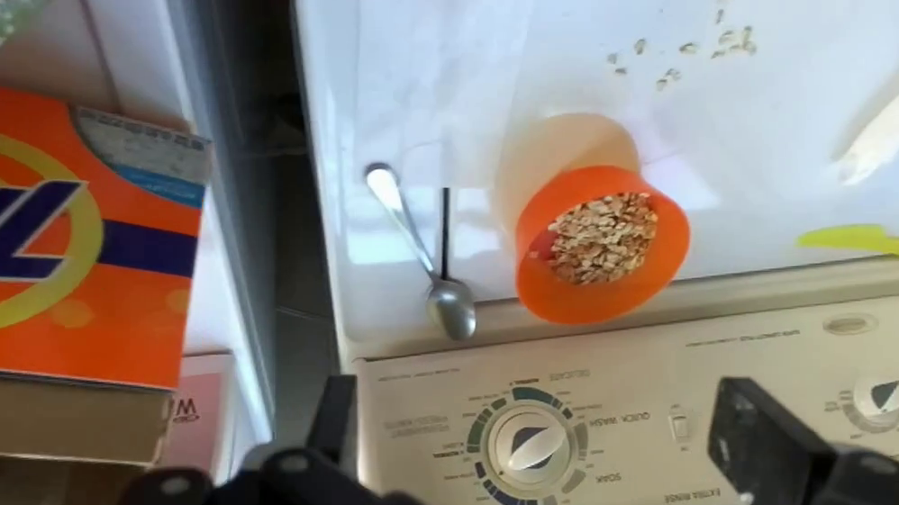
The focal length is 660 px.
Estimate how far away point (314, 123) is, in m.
0.394
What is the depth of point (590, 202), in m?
0.453
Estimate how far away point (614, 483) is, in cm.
48.0
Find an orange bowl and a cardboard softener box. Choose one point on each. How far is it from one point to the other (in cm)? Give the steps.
Orange bowl: at (566, 302), depth ~ 49.0 cm
Cardboard softener box: at (13, 223), depth ~ 29.2 cm
Gap in the image plane ~ 29.3 cm
Depth gap = 49.0 - 29.2 = 19.8 cm
Total distance = sqrt(gap in the image plane**2 + depth gap**2) = sqrt(29.3**2 + 19.8**2) = 35.4 cm
